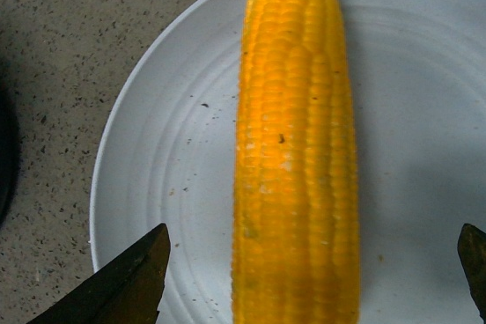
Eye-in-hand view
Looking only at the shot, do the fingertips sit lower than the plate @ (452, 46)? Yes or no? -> Yes.
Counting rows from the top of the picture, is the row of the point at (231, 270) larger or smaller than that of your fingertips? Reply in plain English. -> The row number is larger for the point at (231, 270).
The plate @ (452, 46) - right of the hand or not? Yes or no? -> yes
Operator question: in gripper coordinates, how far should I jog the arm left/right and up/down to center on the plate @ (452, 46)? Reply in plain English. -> To line the gripper up with the plate @ (452, 46) in its own frame, it should move 67 mm right and 35 mm up.
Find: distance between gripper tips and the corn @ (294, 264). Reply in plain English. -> The gap from the gripper tips to the corn @ (294, 264) is around 21 mm.
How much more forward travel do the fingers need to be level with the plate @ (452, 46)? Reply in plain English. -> The forward offset of the plate @ (452, 46) from the gripper's fingertips along the gripper's pointing direction is 78 mm.
